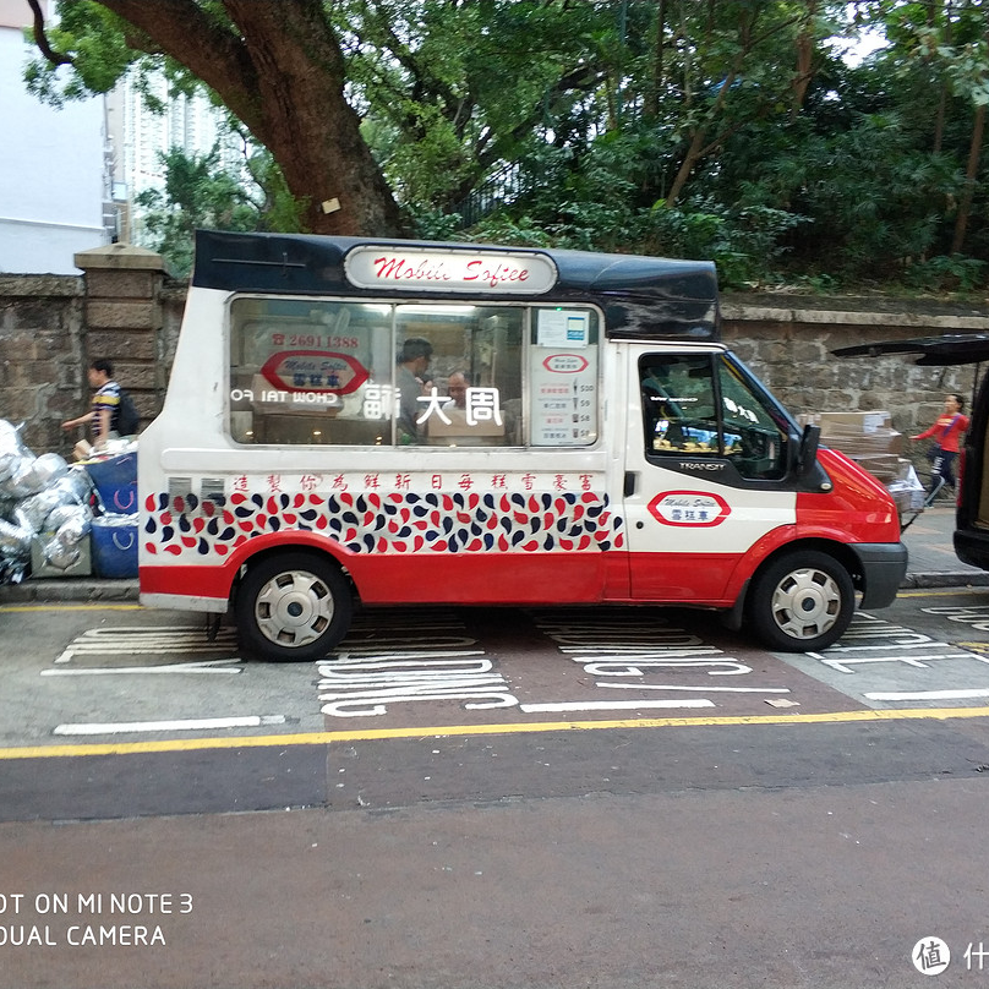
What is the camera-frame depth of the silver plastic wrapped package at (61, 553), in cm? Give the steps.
Edges: (42, 553), (80, 553)
Actual size across the view ≈ 29.8 cm
Size in the image = 80 - 42 = 38 px
Focal length ≈ 1000 px
Depth = focal length · actual size / size in the image = 1000 · 29.8 / 38 = 784.2 cm
